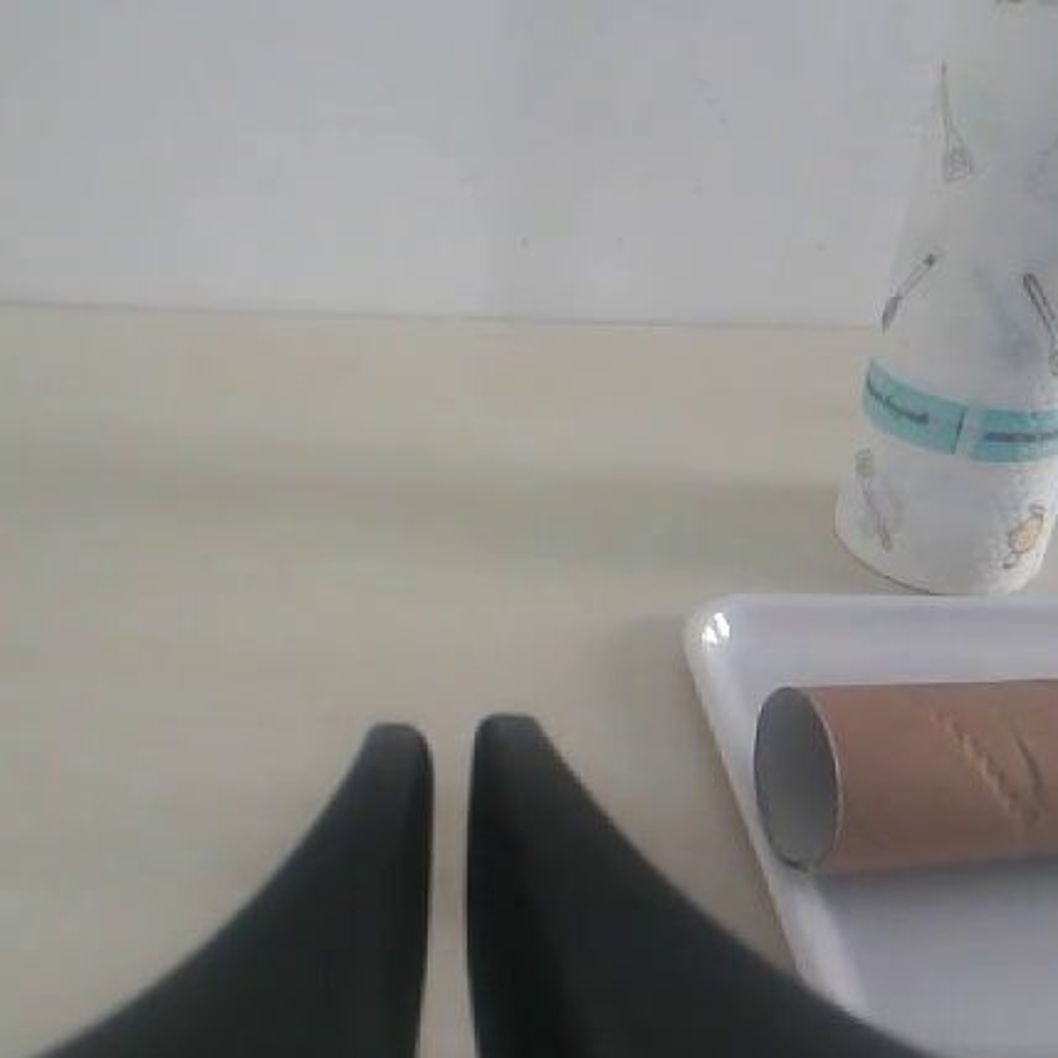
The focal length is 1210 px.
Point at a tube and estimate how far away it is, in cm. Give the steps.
Pixel: (1024, 774)
Endpoints: (998, 682), (1004, 860)
Size in the image = √((1004 − 998)² + (860 − 682)²) = 178 px
True size ≈ 4.9 cm
Depth = focal length × true size ÷ size in the image = 1210 × 4.9 ÷ 178 = 33.3 cm
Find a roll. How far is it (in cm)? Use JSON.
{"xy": [1009, 297], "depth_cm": 41.5}
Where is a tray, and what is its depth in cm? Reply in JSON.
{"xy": [1051, 992], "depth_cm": 31.9}
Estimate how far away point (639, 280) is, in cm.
68.1
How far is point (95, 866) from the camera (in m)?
0.344
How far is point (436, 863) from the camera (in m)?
0.354
